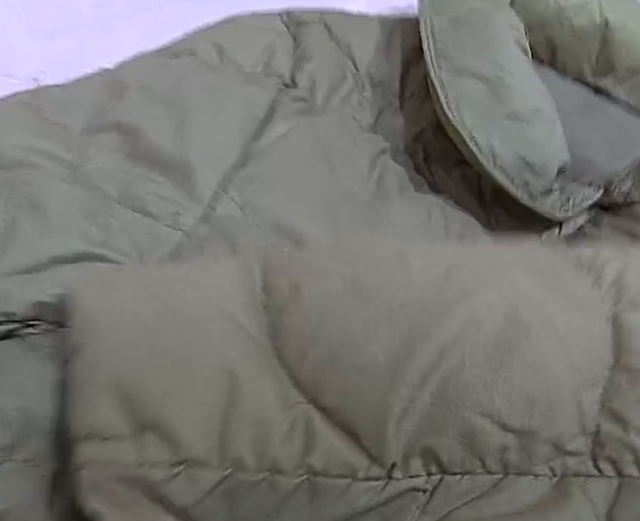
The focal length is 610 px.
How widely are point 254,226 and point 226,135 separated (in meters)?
0.043

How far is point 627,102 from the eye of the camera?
10.96 inches

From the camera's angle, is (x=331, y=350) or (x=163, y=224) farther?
(x=163, y=224)

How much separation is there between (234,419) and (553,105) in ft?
0.585

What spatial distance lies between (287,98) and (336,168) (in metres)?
0.038

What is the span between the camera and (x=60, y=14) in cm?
29.4

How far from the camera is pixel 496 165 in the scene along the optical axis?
0.203m

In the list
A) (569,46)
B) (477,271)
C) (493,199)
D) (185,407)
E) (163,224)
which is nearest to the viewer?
(185,407)

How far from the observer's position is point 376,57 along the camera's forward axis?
0.835 ft

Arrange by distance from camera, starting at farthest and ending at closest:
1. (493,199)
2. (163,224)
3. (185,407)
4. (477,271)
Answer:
(493,199) → (163,224) → (477,271) → (185,407)

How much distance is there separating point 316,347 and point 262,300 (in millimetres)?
19

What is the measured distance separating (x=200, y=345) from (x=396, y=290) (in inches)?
1.88

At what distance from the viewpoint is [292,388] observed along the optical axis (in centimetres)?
13.0

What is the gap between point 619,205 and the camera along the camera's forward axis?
21.1 centimetres

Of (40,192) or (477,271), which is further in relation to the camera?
(40,192)

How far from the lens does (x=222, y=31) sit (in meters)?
0.253

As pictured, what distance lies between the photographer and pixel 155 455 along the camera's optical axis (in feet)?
0.392

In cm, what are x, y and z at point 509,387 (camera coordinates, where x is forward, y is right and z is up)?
(13.2, 4.4, -2.6)

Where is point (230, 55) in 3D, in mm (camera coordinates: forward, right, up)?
(240, -32, 86)

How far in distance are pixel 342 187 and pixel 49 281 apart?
0.099 metres

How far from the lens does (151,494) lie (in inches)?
4.50

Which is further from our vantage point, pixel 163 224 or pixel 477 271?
pixel 163 224

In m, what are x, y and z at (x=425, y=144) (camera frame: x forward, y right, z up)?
(0.228, 0.041, 0.045)
